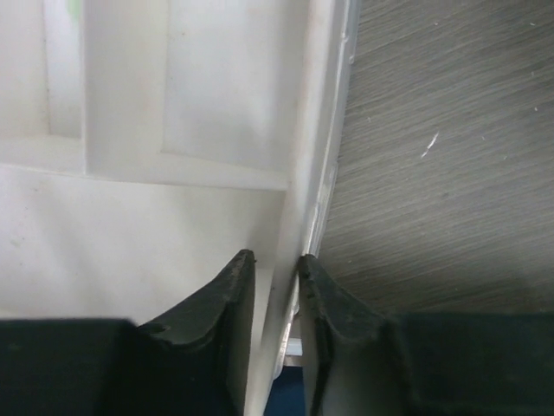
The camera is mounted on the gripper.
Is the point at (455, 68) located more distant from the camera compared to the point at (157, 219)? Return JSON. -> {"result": true}
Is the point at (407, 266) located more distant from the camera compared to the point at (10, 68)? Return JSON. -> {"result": true}
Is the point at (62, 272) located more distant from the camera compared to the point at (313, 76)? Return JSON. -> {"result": true}
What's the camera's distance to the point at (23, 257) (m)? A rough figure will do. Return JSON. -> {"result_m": 0.23}
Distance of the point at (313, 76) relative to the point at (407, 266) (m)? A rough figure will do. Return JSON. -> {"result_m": 0.27}
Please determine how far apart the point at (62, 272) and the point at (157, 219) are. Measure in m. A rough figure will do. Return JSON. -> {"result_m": 0.07}
